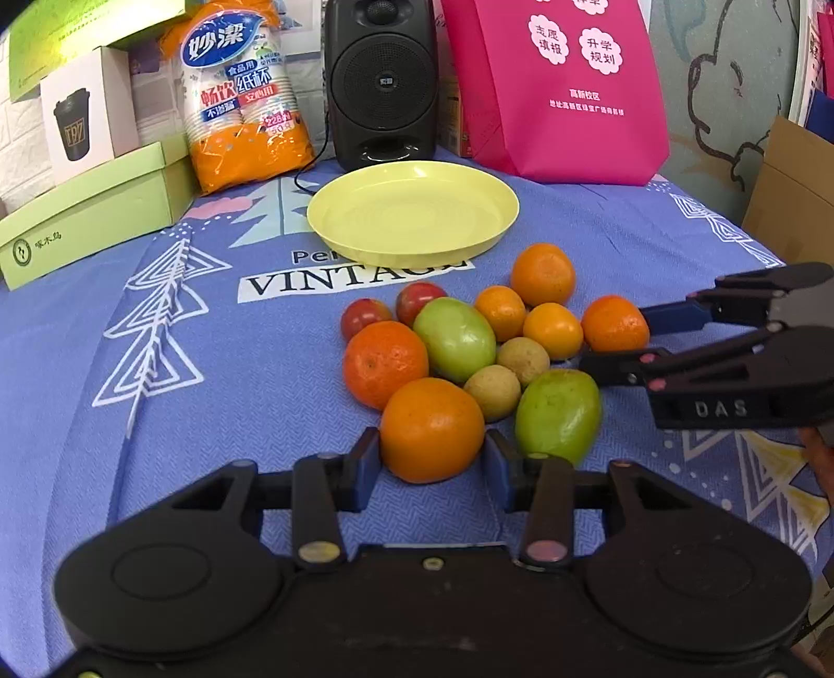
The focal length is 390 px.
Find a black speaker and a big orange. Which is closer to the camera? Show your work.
Black speaker: at (380, 46), depth ≈ 32.8 cm
Big orange: at (432, 422), depth ≈ 14.4 cm
Depths: 14.4 < 32.8
Closer to the camera: big orange
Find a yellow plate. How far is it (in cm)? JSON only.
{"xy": [415, 213], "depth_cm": 34.0}
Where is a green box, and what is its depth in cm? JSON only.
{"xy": [137, 194], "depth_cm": 29.4}
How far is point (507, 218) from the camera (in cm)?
31.3
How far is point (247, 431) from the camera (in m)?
0.170
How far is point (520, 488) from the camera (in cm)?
10.1
